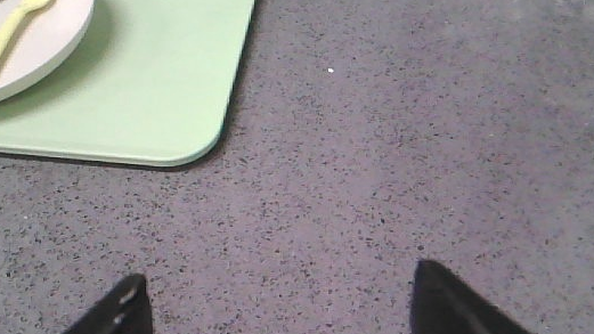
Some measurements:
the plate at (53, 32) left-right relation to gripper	Left
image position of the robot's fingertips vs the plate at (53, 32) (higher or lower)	Lower
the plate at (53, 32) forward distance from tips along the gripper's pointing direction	36.9 centimeters
